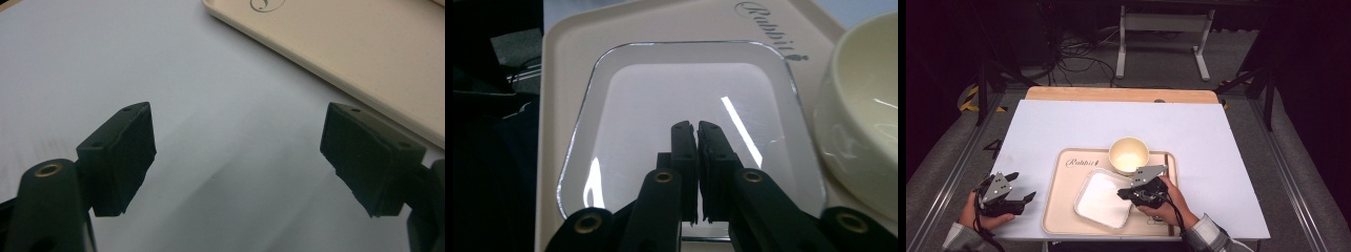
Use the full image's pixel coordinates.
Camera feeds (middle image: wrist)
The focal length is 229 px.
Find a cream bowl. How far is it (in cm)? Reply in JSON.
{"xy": [867, 105], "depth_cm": 17.1}
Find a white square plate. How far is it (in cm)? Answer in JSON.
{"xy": [663, 89], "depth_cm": 19.3}
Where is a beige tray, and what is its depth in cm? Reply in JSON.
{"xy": [574, 32], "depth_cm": 24.1}
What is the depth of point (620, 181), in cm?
15.4
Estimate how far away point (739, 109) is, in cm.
17.7
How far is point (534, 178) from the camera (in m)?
0.220
